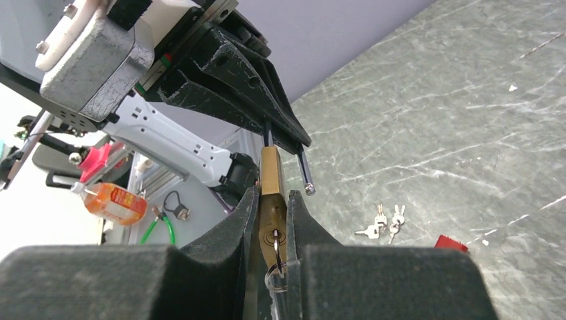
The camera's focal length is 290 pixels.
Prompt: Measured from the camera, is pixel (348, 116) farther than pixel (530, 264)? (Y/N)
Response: Y

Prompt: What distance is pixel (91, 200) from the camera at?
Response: 795 millimeters

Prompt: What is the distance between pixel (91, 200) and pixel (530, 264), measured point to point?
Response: 948 millimeters

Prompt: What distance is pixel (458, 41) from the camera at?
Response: 571 millimeters

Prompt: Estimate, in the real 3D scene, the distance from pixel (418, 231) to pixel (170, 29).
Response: 412 millimeters

